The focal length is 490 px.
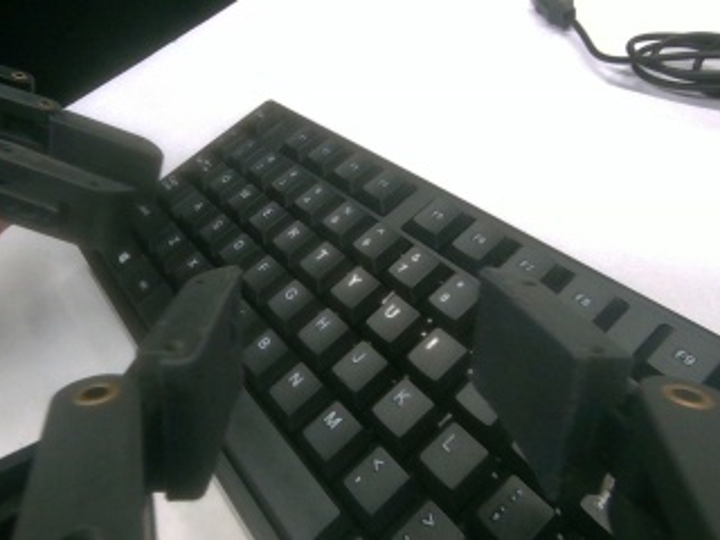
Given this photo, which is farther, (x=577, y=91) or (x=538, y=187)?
(x=577, y=91)

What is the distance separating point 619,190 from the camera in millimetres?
200

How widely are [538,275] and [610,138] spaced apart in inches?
3.94

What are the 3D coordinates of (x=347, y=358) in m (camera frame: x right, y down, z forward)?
(-0.004, 0.028, 0.153)

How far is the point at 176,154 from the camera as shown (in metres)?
0.287

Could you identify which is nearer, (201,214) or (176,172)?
(201,214)

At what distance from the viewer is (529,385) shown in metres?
0.083

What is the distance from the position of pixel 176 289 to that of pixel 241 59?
0.219 m

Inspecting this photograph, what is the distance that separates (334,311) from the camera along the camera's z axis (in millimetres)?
172

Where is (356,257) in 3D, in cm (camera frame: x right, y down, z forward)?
(-0.2, -0.5, 18.1)

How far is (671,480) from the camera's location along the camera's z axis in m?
0.057

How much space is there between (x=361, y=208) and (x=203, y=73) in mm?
223

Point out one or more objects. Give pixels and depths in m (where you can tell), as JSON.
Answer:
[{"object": "bundled cable", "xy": [703, 52]}, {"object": "keys", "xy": [392, 318], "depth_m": 0.159}]

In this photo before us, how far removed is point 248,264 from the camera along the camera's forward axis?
18.9 centimetres

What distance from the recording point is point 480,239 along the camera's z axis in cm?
16.9

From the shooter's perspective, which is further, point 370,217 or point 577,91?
point 577,91

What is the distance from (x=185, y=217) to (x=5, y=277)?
0.120 meters

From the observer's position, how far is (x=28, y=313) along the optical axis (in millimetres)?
226
